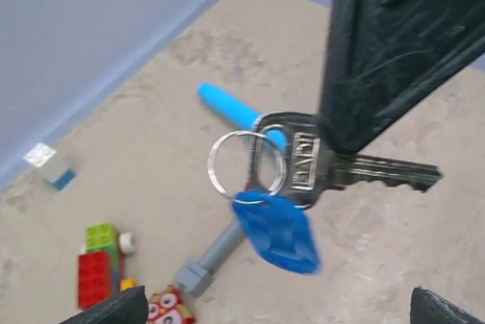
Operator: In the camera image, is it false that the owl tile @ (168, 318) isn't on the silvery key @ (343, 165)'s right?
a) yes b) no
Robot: b)
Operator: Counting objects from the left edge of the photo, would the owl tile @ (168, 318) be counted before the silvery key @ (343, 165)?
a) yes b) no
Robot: a)
